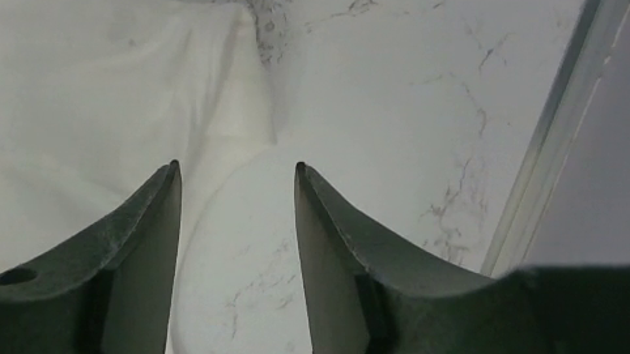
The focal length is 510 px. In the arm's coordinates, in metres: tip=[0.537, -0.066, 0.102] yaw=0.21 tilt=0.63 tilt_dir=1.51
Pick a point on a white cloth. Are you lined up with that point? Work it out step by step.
White cloth: at (5, 99)
Spot straight below the gripper: (201, 106)
Gap right in the picture ≈ -0.082 m
Gap up in the picture ≈ 0.006 m
Picture right, in the arm's axes = (cos(yaw), sin(yaw)) = (cos(0.21), sin(0.21)) = (0.978, 0.208)
Picture up, in the arm's axes = (-sin(yaw), cos(yaw)) = (-0.208, 0.978)
Move = gap right × picture right + gap up × picture up = -0.082 × (0.978, 0.208) + 0.006 × (-0.208, 0.978) = (-0.081, -0.011) m
New position = tip + move = (0.537, -0.066) + (-0.081, -0.011) = (0.456, -0.077) m
Distance to move = √((-0.081)² + (-0.011)²) = 0.082 m
Lined up (within 0.02 m)? 0.082 ≥ 0.02, so no
